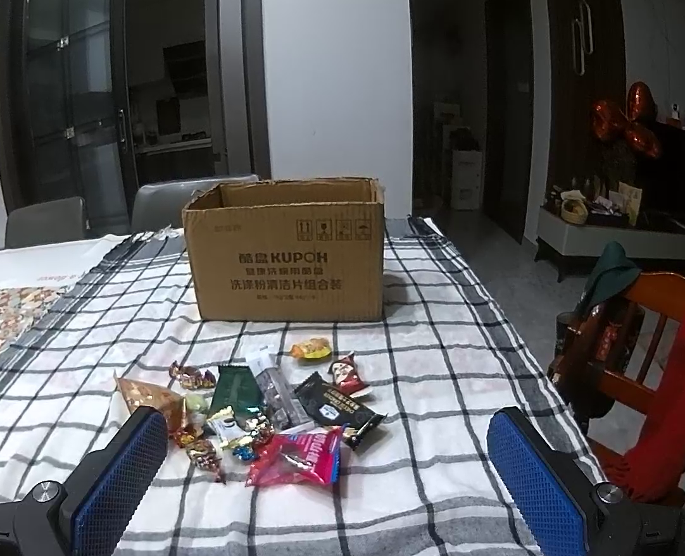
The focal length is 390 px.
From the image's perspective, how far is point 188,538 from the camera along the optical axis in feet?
0.695

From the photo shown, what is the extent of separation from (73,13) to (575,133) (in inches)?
120.00

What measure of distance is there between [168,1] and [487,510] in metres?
4.288

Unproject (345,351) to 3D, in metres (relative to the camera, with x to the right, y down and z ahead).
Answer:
(0.004, 0.081, 0.425)

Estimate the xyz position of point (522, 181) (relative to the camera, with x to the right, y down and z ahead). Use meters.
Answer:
(1.412, -0.765, 2.768)

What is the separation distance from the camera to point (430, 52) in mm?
3354

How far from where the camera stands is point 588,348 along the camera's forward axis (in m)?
0.505

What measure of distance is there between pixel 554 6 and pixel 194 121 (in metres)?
3.413

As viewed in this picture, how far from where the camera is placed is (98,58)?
139.3 cm

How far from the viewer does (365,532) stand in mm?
219

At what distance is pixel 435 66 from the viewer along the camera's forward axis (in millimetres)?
3420

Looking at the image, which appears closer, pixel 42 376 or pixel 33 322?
pixel 42 376

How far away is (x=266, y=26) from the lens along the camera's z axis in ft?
4.313

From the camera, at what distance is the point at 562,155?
7.331 ft

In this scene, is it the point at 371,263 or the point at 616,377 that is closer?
the point at 371,263

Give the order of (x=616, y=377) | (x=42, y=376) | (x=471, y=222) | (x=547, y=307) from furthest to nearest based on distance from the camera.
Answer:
(x=471, y=222) → (x=547, y=307) → (x=616, y=377) → (x=42, y=376)

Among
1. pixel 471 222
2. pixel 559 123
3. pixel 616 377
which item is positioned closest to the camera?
pixel 616 377

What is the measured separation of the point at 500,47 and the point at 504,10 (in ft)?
1.158

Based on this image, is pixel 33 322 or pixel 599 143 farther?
pixel 599 143

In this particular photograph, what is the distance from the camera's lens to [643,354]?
58.21 inches

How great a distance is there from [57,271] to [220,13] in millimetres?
1439

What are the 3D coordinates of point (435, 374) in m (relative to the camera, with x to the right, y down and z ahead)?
(0.095, 0.098, 0.381)

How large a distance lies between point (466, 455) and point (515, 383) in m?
0.113
